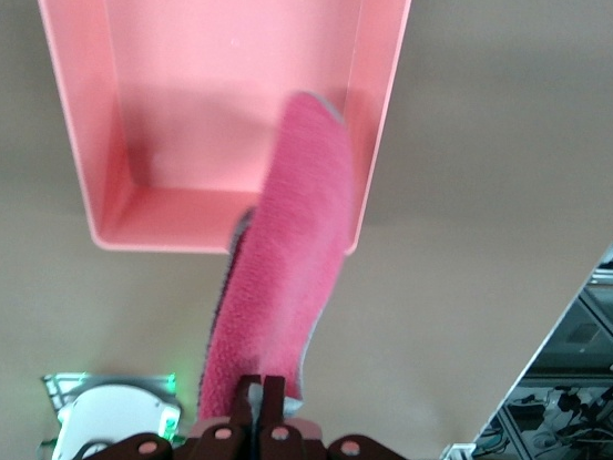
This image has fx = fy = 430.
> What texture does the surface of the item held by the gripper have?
It has a soft, fuzzy texture.
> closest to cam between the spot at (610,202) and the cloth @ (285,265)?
cloth @ (285,265)
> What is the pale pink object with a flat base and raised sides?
It is an open plastic bin.
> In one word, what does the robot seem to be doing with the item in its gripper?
Moving
